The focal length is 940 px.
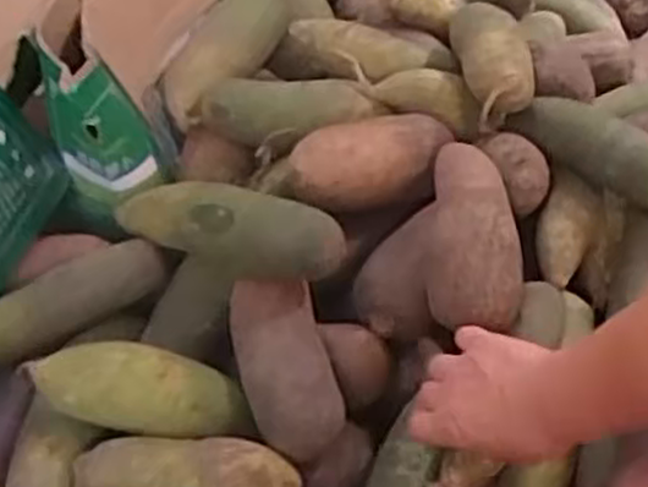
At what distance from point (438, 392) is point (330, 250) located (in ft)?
0.42

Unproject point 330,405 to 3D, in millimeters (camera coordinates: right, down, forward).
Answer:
(5, 113, 659)

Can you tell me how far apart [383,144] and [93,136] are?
0.22 m

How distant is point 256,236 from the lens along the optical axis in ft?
2.19

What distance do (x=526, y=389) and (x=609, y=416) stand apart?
55mm

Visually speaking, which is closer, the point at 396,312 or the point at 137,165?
the point at 396,312

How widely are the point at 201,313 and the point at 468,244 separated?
0.740ft

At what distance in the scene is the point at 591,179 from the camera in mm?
774

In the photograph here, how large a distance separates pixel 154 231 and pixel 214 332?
3.44 inches

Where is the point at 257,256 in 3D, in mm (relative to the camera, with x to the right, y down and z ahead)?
(-46, 9, 671)

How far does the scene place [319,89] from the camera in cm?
82.1

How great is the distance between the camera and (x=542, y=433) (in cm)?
52.3

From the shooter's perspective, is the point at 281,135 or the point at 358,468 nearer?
the point at 358,468

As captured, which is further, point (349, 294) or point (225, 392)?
point (349, 294)

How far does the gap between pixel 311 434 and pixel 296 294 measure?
0.10 meters

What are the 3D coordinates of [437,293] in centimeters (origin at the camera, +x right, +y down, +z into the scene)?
(8.0, 3.5, 66.0)

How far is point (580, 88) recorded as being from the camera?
2.870 feet

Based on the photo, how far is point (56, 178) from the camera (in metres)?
0.80

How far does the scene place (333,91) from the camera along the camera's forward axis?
828 millimetres

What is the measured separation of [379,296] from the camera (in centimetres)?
70.4

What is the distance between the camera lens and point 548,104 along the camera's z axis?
778mm
